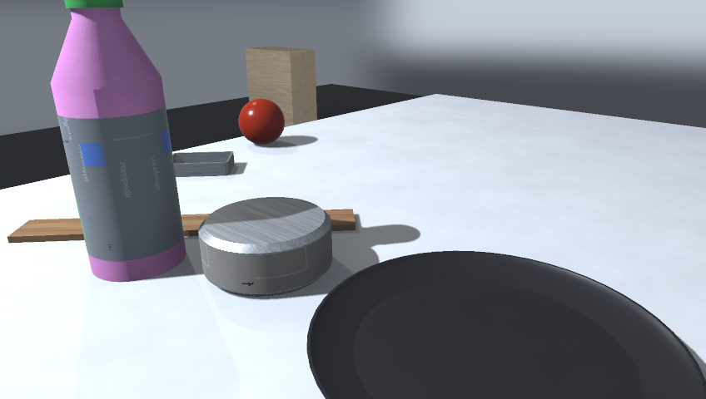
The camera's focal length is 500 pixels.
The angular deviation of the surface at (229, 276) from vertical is 0°.
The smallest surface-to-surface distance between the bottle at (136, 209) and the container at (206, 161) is 0.15 m.
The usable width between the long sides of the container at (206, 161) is 0.04 m.
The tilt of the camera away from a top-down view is 69°.
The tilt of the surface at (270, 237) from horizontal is 0°.
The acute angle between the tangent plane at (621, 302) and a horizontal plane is 32°.
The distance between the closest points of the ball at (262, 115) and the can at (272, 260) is 0.26 m.
